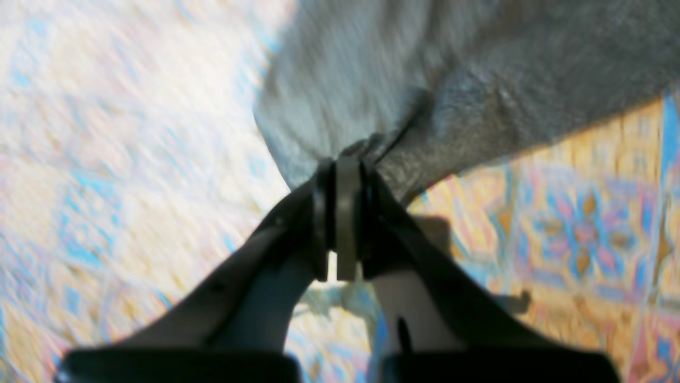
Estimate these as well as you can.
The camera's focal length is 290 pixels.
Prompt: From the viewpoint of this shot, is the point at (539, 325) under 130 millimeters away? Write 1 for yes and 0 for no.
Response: 0

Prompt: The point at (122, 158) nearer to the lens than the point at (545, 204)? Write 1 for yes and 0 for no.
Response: 0

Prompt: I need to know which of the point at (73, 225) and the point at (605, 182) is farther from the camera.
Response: The farther one is the point at (73, 225).

